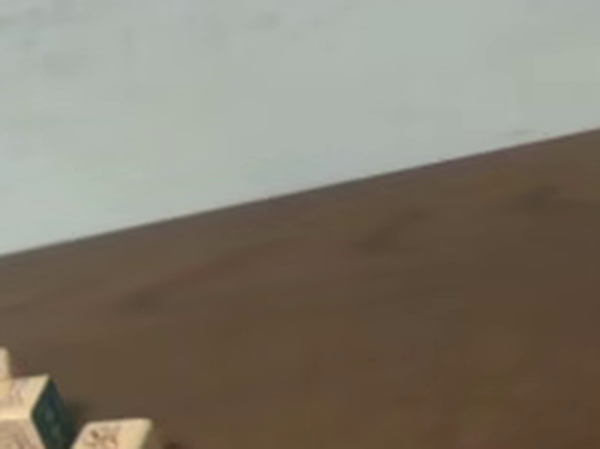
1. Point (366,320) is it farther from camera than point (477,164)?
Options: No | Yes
No
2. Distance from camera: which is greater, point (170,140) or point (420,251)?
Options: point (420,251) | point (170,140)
point (170,140)
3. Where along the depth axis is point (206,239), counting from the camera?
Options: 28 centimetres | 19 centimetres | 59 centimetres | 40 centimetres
59 centimetres
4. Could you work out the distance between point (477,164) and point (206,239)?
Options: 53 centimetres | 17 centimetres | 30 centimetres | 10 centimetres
17 centimetres
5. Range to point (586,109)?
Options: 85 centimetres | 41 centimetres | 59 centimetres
59 centimetres
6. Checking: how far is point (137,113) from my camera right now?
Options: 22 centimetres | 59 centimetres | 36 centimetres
59 centimetres
